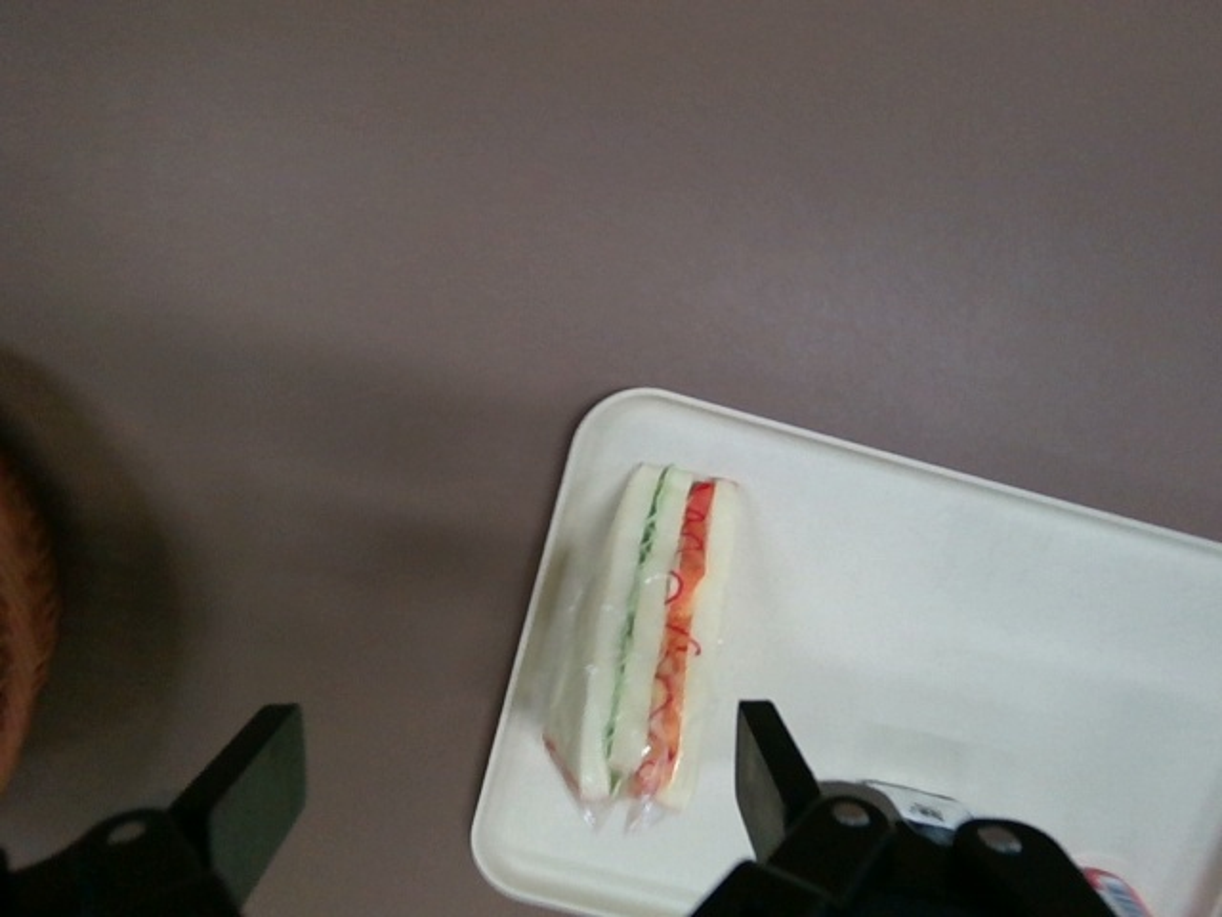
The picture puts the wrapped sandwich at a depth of 27 cm.
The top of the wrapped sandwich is 10 cm above the tabletop.
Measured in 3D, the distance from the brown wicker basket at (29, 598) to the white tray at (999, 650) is 44 cm.
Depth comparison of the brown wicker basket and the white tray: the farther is the white tray.
